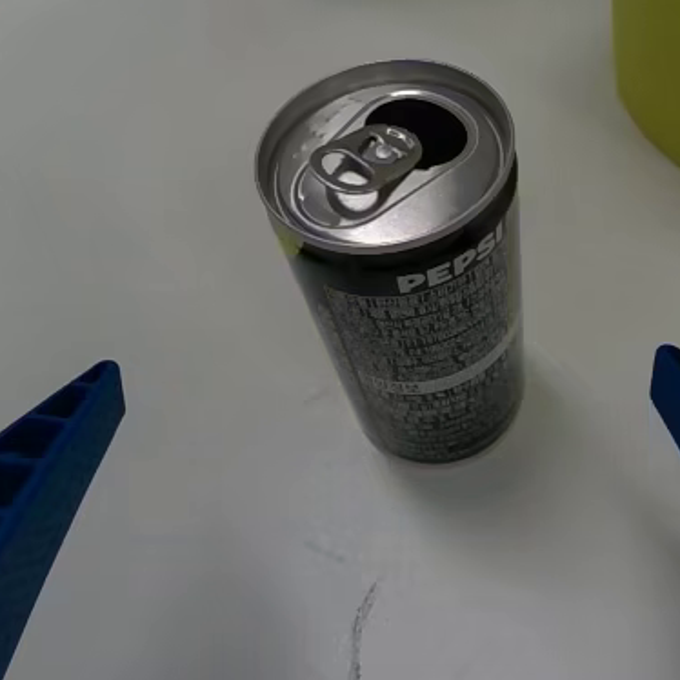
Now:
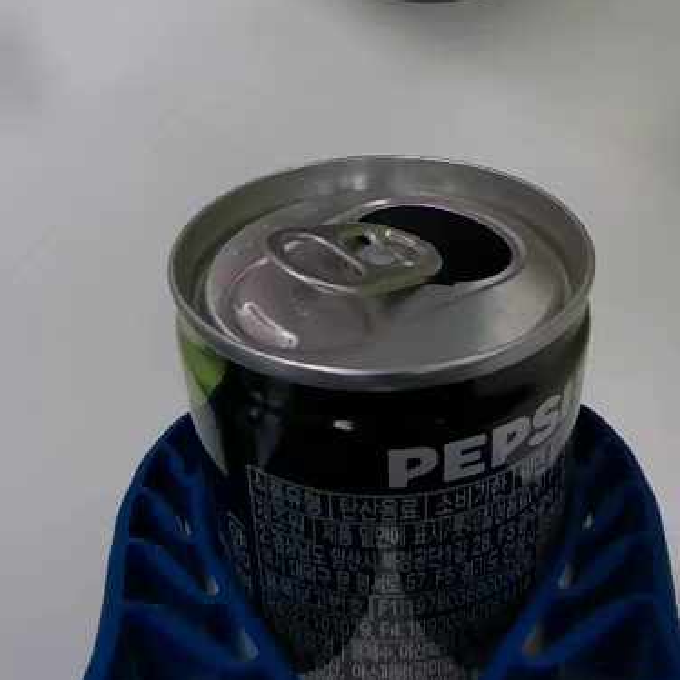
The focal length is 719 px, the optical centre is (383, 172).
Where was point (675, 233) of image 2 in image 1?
[559, 143]
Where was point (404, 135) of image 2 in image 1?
[312, 61]
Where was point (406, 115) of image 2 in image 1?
[314, 45]
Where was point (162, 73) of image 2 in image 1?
[66, 3]
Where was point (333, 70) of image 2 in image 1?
[244, 6]
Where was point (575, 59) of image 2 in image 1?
[474, 4]
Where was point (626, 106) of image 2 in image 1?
[519, 42]
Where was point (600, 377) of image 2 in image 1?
hidden
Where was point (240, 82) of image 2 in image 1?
[148, 14]
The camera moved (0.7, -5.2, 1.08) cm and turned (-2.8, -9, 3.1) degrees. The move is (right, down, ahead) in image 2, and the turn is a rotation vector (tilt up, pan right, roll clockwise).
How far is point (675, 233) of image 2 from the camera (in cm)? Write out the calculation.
In image 1: (559, 143)
Lens distortion: small
Without the rotation = (559, 143) rotated by (2.8, 9, -3.1) degrees = (682, 92)
Disparity in y = 92 − 233 = -141 px
Pixels from centre = 92 − 172 = -80 px
Depth = (focal length × move down − pixels from centre × move ahead) ÷ disparity = (719 × (-5.2) − (-80) × 1.08) ÷ (-141) = (-3738.8 − (-86.4)) ÷ (-141) = -3652.4 ÷ (-141) = 25.9 cm
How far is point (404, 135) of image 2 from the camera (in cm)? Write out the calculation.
In image 1: (312, 61)
Lens distortion: small
Without the rotation = (312, 61) rotated by (2.8, 9, -3.1) degrees = (418, 26)
Disparity in y = 26 − 135 = -109 px
Pixels from centre = 26 − 172 = -146 px
Depth = (focal length × move down − pixels from centre × move ahead) ÷ disparity = (719 × (-5.2) − (-146) × 1.08) ÷ (-109) = (-3738.8 − (-157.68)) ÷ (-109) = -3581.12 ÷ (-109) = 32.9 cm
